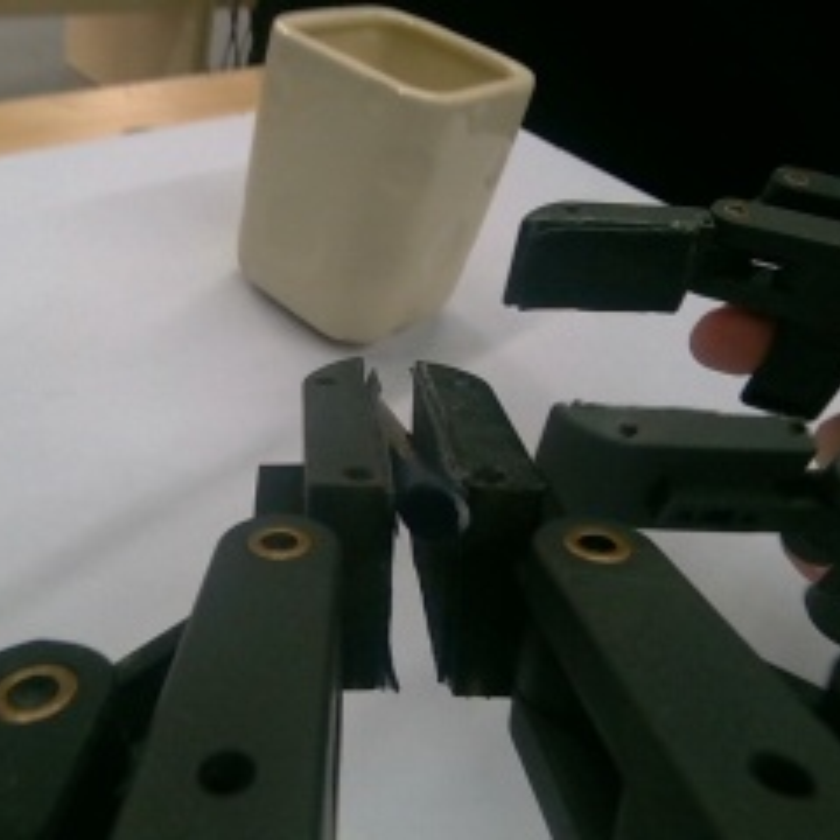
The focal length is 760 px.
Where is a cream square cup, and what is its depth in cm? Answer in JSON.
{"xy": [379, 166], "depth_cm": 26.1}
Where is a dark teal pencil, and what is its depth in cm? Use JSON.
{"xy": [425, 495], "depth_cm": 8.5}
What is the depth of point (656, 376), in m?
0.35
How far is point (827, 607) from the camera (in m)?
0.20
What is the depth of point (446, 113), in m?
0.25
